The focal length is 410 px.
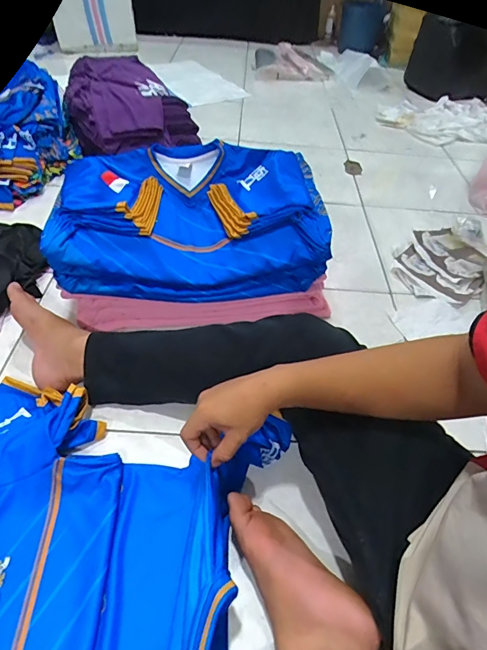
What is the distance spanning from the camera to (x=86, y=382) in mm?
709

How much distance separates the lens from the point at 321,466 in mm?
552

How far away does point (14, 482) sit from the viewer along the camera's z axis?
1.937ft

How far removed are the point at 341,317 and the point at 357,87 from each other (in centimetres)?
164.8

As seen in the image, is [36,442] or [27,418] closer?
[36,442]

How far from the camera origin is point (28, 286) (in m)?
0.876

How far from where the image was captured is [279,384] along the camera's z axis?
504mm

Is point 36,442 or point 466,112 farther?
point 466,112

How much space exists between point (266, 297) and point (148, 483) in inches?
15.99

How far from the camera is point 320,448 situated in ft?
1.808

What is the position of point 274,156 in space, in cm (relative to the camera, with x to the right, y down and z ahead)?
(6.9, -37.0, 89.7)

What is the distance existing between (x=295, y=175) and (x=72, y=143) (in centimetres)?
83.7

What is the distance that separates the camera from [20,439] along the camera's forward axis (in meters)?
0.619

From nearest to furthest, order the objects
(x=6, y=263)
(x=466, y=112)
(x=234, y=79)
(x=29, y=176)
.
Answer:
(x=6, y=263) < (x=29, y=176) < (x=466, y=112) < (x=234, y=79)

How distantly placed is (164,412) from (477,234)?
105.4 cm

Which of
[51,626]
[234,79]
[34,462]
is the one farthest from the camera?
[234,79]

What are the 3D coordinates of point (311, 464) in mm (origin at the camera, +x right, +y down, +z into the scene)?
(92, 189, 557)

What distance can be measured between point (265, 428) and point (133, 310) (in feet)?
1.179

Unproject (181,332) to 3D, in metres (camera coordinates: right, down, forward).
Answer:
(-0.103, 0.012, 0.685)

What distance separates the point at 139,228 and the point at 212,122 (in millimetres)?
1110

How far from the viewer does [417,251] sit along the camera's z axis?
1.101 m

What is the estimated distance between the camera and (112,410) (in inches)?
28.18

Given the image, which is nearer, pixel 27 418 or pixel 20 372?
pixel 27 418
